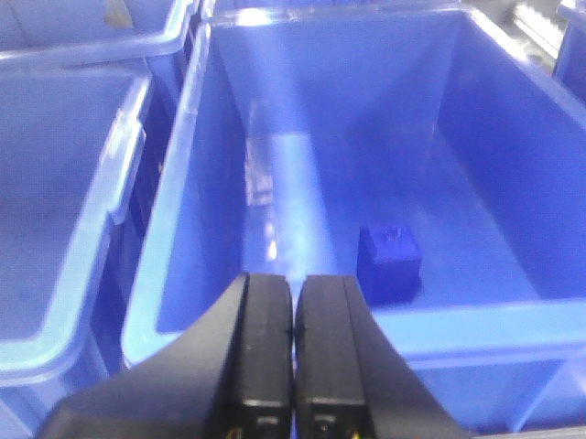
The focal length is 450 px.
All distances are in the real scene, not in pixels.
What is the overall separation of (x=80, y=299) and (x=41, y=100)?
31.8cm

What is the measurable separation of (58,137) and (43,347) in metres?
0.344

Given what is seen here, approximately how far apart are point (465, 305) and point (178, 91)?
0.375 m

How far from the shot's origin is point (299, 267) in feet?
1.555

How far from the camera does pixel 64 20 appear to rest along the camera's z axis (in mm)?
752

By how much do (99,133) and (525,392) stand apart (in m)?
0.472

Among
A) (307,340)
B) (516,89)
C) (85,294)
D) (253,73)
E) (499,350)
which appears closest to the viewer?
(307,340)

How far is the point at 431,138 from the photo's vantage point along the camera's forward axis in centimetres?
64.8

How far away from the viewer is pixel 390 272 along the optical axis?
39.7 cm

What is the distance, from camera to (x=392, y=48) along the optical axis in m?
0.601

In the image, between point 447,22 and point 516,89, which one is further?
point 447,22

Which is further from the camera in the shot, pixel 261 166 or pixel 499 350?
pixel 261 166

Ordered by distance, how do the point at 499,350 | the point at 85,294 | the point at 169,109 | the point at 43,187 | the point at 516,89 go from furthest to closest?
the point at 43,187 > the point at 169,109 > the point at 516,89 > the point at 85,294 > the point at 499,350

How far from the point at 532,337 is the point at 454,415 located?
0.384 feet

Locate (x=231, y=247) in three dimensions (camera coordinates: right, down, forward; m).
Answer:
(-0.057, 0.052, 0.496)

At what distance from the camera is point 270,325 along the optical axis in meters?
0.100

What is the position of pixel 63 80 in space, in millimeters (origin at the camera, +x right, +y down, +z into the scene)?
(-232, -127, 479)

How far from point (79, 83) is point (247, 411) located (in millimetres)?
485

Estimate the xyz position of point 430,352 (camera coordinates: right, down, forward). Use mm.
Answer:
(72, 75, 223)

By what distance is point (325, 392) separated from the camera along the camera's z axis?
74 millimetres

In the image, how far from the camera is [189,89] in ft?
1.452

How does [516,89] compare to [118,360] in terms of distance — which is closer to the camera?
[118,360]

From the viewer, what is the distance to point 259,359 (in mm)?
88
